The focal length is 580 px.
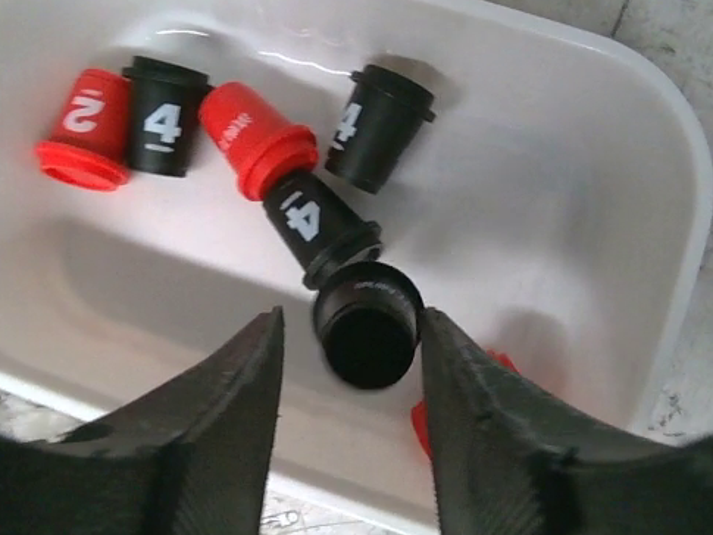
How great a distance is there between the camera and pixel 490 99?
22.4 centimetres

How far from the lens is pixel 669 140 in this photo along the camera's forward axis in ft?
0.581

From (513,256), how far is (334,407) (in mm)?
97

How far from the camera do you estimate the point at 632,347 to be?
182 millimetres

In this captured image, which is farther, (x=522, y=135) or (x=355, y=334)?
(x=522, y=135)

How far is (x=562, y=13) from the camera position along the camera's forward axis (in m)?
0.238

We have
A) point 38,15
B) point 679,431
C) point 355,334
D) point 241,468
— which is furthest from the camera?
point 679,431

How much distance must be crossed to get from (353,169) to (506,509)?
161mm

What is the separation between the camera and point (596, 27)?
0.776ft

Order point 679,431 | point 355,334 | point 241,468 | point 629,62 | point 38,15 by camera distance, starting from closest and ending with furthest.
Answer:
point 241,468, point 355,334, point 629,62, point 38,15, point 679,431

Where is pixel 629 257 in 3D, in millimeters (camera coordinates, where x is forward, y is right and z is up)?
(199, 95, 3)

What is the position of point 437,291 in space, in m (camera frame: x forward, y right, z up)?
(0.237, 0.033, -0.010)

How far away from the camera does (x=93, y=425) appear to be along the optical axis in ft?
0.259

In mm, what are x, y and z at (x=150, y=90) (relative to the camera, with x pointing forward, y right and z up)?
(215, -77, 67)

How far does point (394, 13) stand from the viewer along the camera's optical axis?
0.189m

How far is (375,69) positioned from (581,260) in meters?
0.111

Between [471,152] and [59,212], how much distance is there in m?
0.175

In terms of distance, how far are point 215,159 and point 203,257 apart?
0.042 metres

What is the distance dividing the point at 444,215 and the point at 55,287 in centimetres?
16.7

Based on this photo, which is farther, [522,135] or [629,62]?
[522,135]

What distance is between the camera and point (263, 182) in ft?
0.702

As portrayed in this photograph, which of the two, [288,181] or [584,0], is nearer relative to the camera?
[288,181]

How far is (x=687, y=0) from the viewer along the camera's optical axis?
0.767 feet
